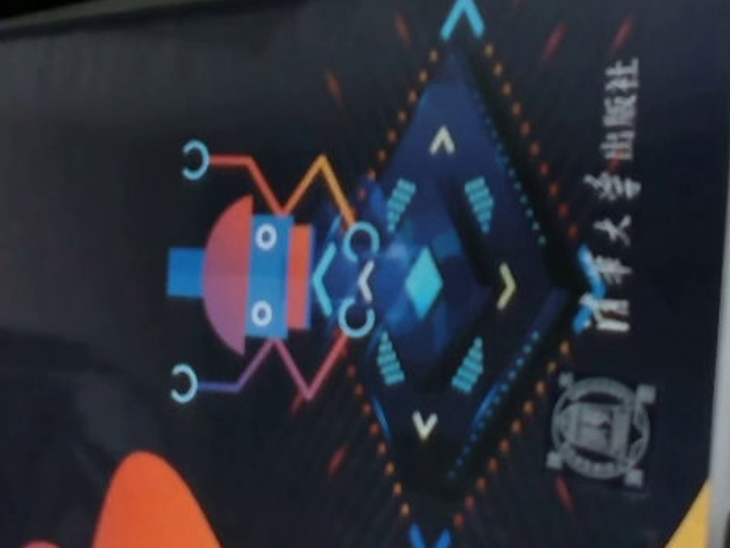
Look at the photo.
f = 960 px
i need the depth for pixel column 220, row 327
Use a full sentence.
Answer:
Judging by eye, pixel column 220, row 327 is 149 millimeters from the camera.
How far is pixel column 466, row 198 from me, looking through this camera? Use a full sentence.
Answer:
The camera is separated from pixel column 466, row 198 by 127 millimeters.
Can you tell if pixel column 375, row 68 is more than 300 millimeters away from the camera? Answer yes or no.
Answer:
no
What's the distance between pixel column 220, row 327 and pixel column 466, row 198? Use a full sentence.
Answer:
Measured point to point, pixel column 220, row 327 and pixel column 466, row 198 are 46 millimeters apart.
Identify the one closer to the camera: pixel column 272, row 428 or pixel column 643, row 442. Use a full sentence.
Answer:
Looking at pixel column 272, row 428 and pixel column 643, row 442, the camera sits closer to pixel column 643, row 442.
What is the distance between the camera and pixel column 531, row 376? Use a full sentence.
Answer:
Seen from the camera, pixel column 531, row 376 lies at a depth of 121 millimeters.
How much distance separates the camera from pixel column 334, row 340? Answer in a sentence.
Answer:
The camera's distance to pixel column 334, row 340 comes out to 137 millimeters.
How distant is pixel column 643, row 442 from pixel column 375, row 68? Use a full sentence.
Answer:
Pixel column 375, row 68 and pixel column 643, row 442 are 63 millimeters apart.
